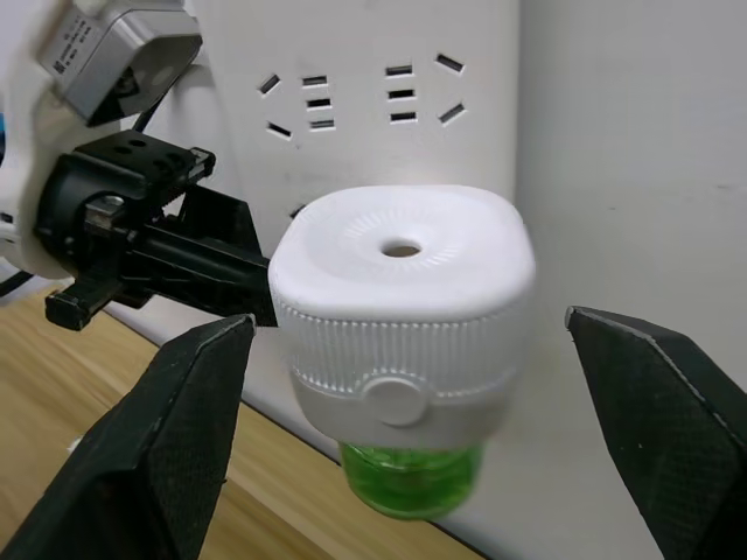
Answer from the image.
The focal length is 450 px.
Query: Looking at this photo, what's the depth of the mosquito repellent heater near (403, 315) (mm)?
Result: The mosquito repellent heater near (403, 315) sits about 82 mm away.
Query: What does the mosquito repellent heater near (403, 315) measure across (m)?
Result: Maybe 0.049 m.
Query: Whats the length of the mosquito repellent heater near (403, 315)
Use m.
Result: close to 0.097 m
